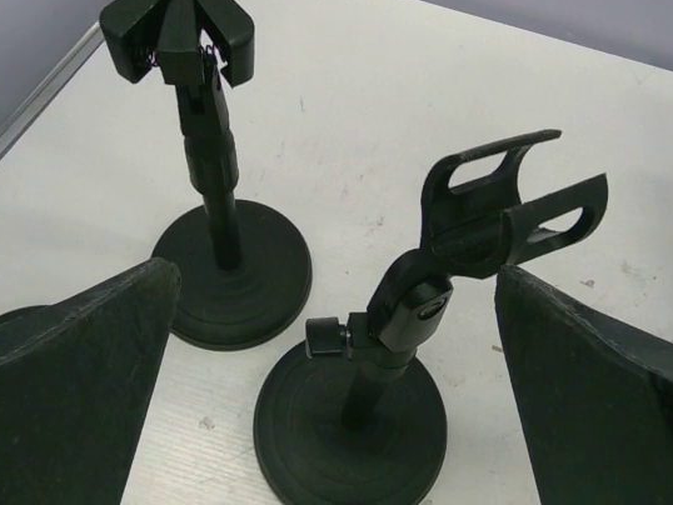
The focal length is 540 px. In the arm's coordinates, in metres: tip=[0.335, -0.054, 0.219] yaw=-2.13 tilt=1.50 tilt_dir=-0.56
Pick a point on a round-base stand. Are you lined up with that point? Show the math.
Round-base stand: pixel (327, 461)
Spot straight below the gripper: (317, 354)
Error right in the image ~ 0.015 m
Error up in the image ~ -0.012 m
Image right, in the arm's axes = (cos(yaw), sin(yaw)) = (cos(-2.13), sin(-2.13)) = (-0.531, -0.848)
Image up, in the arm's axes = (-sin(yaw), cos(yaw)) = (0.848, -0.531)
Move = error right * image right + error up * image up = 0.015 * (-0.531, -0.848) + (-0.012) * (0.848, -0.531) = (-0.018, -0.006) m
Goal = tip + move = (0.335, -0.054) + (-0.018, -0.006) = (0.317, -0.060) m
Distance to move = sqrt((-0.018)**2 + (-0.006)**2) = 0.019 m
Lined up (within 0.02 m)? 0.019 < 0.02, so yes
